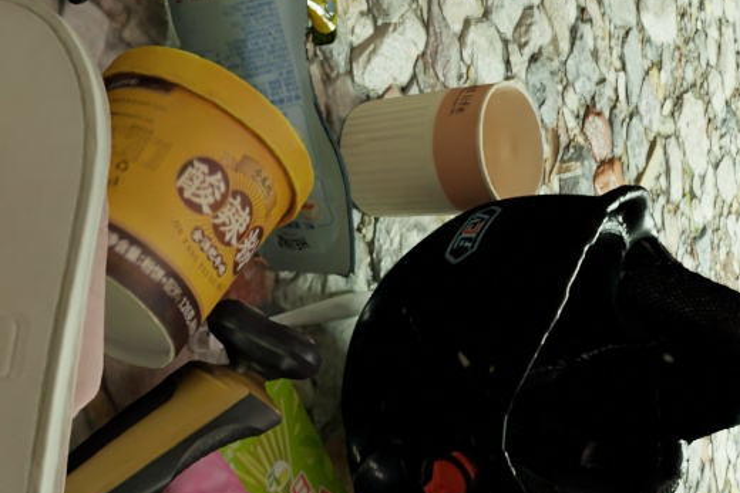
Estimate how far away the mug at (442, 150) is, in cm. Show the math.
Edges: (344, 166), (544, 137)
Real size ~ 13.1 cm
Size in pixels = sqrt((544 - 344)**2 + (166 - 137)**2) = 202 px
Focal length ~ 1310 px
Depth = focal length * real size / size in pixels = 1310 * 13.1 / 202 = 85.0 cm
